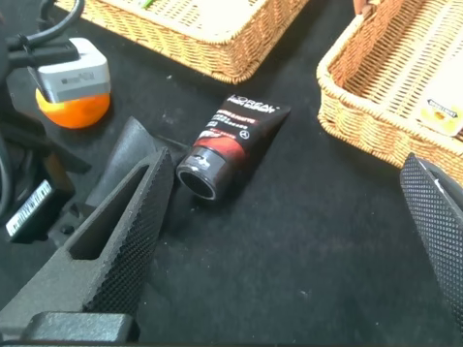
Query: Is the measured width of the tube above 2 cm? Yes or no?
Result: yes
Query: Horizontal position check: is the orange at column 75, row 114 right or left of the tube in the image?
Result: left
